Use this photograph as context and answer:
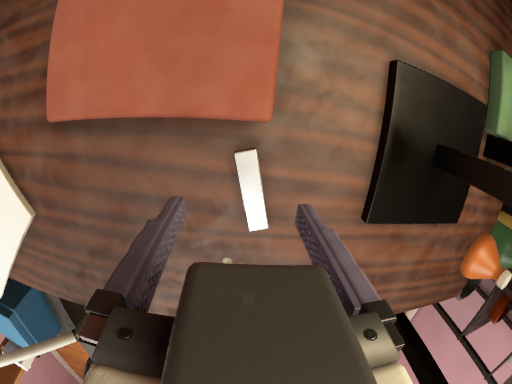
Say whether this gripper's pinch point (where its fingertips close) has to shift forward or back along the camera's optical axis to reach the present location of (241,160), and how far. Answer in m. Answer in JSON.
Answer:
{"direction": "forward", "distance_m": 0.045}

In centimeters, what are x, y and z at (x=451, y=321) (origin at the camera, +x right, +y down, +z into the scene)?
(116.4, 77.1, 89.9)

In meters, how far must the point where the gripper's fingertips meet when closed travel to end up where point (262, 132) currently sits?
0.084

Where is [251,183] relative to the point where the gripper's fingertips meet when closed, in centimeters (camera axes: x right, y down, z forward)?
(0.6, -2.2, 5.4)

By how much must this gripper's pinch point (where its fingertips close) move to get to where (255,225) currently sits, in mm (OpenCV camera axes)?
(10, 21, 71)

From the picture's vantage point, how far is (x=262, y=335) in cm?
3.2

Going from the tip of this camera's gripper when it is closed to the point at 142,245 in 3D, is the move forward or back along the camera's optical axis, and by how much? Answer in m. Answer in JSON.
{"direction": "back", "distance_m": 0.068}

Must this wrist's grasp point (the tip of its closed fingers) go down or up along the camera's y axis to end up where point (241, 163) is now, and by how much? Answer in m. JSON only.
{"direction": "up", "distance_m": 0.040}

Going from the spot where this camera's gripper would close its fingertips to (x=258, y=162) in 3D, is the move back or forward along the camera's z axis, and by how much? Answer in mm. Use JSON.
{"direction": "forward", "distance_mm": 47}

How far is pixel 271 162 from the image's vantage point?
0.224 m

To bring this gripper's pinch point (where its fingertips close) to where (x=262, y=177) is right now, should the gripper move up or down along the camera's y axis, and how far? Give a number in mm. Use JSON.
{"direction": "up", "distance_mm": 28}

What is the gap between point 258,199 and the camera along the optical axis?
228 mm

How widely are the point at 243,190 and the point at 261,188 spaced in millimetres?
17

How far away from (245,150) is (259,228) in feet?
0.268

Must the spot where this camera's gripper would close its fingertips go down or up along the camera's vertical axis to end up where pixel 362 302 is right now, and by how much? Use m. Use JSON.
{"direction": "down", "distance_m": 0.029}

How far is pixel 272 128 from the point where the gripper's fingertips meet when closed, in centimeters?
8.8

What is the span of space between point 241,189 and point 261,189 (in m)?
0.019

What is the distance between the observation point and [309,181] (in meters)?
0.233

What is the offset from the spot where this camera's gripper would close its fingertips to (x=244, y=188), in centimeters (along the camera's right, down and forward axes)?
(0.0, -1.7, 5.5)

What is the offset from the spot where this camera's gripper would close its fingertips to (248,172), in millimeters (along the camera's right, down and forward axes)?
(4, -32, 50)
